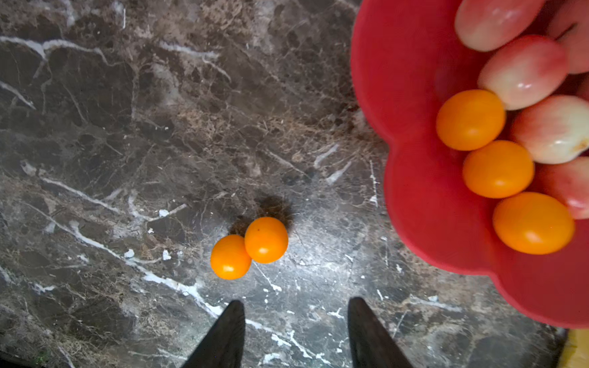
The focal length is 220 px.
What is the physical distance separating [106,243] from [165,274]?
0.064 m

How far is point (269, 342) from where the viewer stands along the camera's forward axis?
0.217 m

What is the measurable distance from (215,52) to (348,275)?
0.196 m

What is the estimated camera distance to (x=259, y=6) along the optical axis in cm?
15.8

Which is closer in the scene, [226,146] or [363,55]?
[363,55]

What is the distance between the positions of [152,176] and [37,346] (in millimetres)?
264

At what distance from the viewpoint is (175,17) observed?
0.549ft

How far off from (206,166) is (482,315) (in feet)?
0.832

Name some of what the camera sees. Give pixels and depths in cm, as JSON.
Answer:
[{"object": "red scalloped fruit bowl", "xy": [411, 71], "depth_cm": 13.3}]

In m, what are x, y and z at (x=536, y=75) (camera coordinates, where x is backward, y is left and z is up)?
(-0.115, -0.126, 0.053)

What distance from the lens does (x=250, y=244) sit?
16.7cm

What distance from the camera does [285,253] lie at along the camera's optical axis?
195mm

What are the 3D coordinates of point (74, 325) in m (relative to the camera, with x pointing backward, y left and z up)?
(-0.250, 0.243, -0.146)

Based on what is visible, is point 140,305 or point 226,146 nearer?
point 226,146

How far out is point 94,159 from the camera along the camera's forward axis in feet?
0.663

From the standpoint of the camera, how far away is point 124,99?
186 mm

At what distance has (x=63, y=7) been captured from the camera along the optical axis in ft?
0.582

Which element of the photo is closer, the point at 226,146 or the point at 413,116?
the point at 413,116
